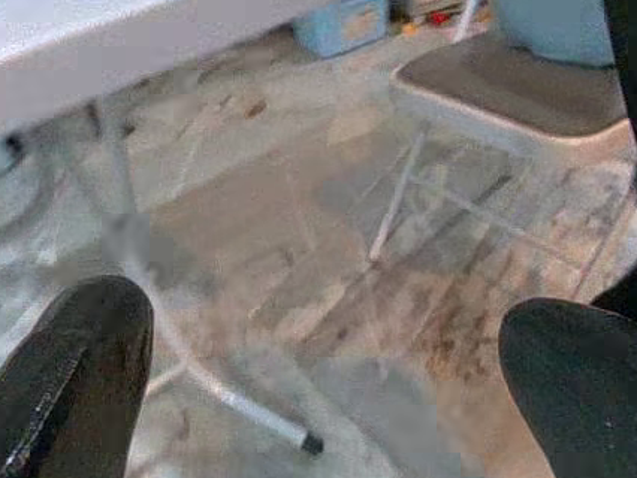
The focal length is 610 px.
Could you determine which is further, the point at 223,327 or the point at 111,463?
the point at 223,327

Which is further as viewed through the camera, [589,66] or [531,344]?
[589,66]

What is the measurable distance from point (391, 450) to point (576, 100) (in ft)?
1.81

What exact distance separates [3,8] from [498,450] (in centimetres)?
80.1

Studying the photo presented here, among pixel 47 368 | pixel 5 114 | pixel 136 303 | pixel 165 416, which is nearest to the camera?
pixel 47 368

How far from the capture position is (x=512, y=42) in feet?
3.25

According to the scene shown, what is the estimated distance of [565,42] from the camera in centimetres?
92.4

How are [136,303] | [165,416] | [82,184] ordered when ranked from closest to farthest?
[136,303], [82,184], [165,416]

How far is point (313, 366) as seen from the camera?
101.7 cm

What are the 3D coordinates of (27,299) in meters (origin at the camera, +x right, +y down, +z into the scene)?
(-0.590, 0.123, 1.215)

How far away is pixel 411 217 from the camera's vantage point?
1285 mm

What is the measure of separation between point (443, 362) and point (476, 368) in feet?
0.17

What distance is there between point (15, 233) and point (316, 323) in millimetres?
513

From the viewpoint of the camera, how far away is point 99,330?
0.08 metres

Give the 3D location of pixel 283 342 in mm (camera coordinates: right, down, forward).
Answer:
(-61, 182, 1061)

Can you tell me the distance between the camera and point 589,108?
2.697 ft

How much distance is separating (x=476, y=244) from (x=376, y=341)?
310 mm

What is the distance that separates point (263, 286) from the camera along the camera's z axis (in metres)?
1.18

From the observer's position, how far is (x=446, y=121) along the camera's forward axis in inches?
34.99

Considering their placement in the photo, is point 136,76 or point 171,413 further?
point 171,413

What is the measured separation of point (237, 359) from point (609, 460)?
1.00 metres

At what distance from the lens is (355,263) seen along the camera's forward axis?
3.928 feet

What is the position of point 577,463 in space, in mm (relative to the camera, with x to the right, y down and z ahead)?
(35, 30, 82)
